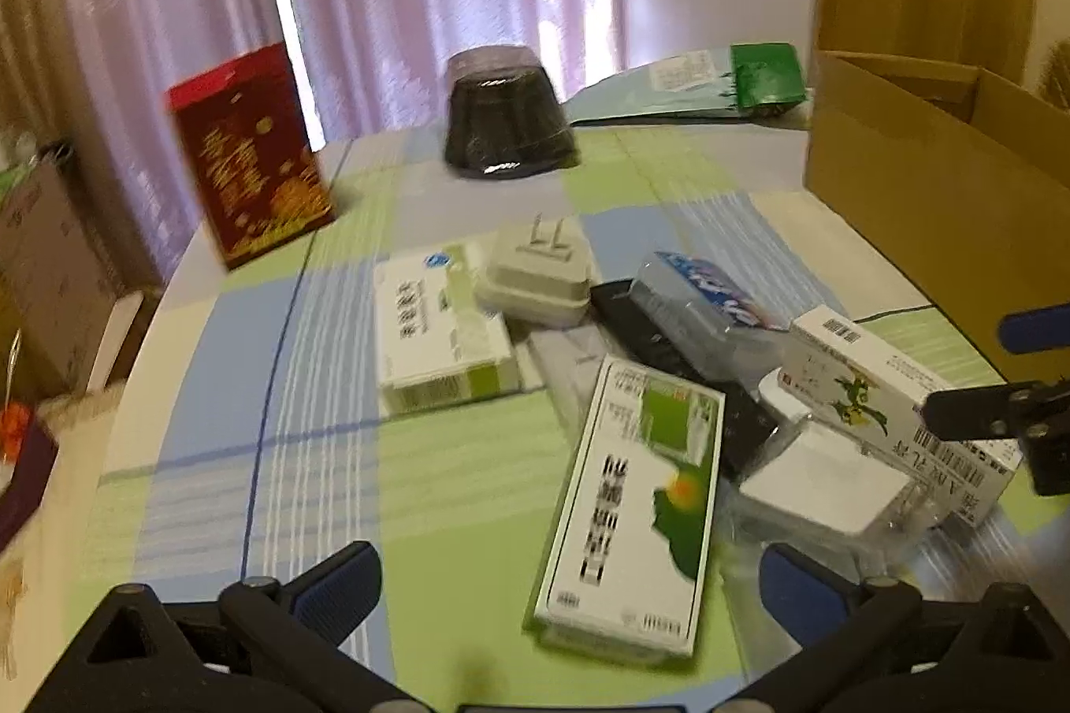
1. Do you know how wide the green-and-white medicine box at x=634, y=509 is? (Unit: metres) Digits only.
0.055
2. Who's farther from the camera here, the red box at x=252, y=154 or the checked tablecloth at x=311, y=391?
red box
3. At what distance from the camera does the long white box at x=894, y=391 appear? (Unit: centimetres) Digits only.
22.4
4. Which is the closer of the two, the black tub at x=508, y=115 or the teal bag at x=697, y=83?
black tub
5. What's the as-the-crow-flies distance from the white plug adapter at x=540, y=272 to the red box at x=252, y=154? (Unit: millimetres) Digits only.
266
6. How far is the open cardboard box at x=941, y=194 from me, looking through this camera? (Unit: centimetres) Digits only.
30.6
